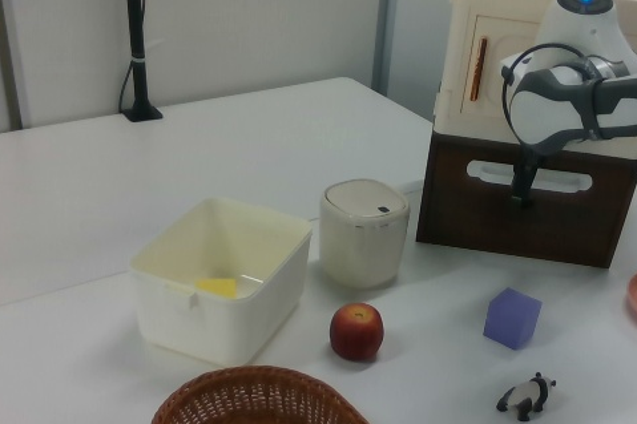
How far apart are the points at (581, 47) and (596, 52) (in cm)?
2.2
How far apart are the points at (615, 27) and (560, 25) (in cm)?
6.5
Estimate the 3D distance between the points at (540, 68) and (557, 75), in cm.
10.4
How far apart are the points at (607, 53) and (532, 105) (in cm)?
11.8
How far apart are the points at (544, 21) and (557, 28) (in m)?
0.03
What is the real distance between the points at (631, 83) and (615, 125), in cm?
5.0
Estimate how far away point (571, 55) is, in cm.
101.8
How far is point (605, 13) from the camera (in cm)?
98.2
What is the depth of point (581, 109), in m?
0.90
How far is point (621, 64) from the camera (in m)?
0.98
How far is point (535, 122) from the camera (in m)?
0.96
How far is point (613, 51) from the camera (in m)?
0.98
